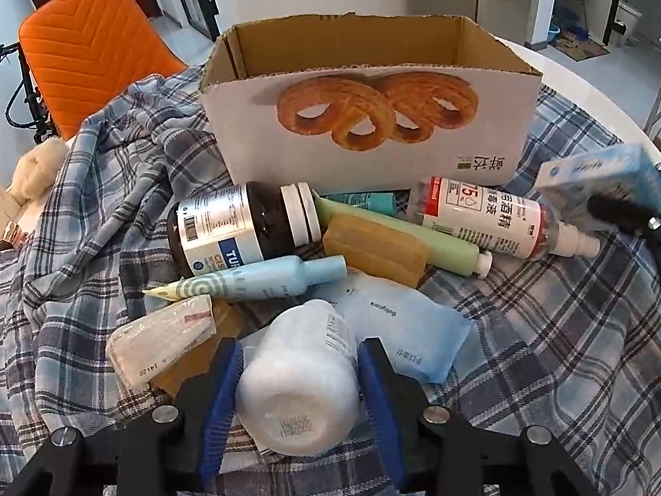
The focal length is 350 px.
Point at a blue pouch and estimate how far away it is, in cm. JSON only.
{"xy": [404, 333], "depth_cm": 17.0}
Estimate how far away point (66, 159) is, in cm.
30.0
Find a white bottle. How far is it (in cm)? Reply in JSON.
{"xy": [300, 379], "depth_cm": 9.5}
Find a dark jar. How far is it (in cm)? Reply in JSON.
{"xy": [243, 224], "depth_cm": 19.2}
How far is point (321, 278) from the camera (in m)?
0.19
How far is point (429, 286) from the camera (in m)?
0.20
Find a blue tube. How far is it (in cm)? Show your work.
Location: (255, 282)
Edge pixels: (146, 294), (346, 269)
Apparent size = √((346 − 146)² + (294 − 269)²) = 202 px
Physical size ≈ 11.3 cm
Distance from the camera = focal length × physical size / apparent size = 350 × 11.3 / 202 = 19.6 cm
